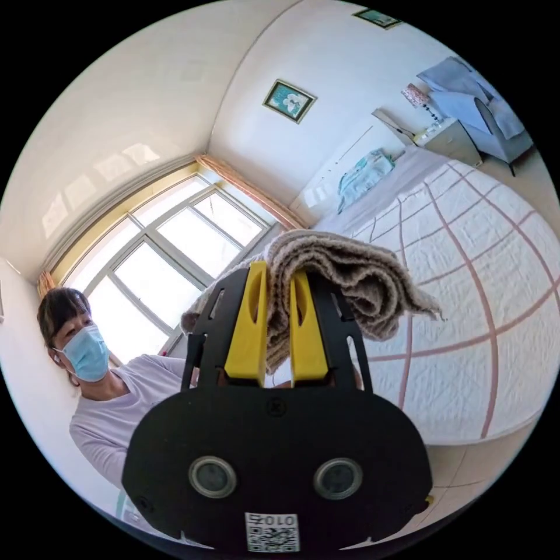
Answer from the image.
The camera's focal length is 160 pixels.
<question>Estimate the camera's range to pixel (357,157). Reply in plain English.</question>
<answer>About 1.46 meters.</answer>
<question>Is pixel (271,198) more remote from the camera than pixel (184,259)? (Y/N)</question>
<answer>Y.</answer>
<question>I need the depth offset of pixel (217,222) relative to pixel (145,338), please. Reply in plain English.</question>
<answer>Depth difference is 0.90 meters.</answer>
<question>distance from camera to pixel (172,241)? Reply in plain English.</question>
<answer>1.88 meters from the camera.</answer>
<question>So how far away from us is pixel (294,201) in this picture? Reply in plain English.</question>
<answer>I'd say 2.41 meters.</answer>
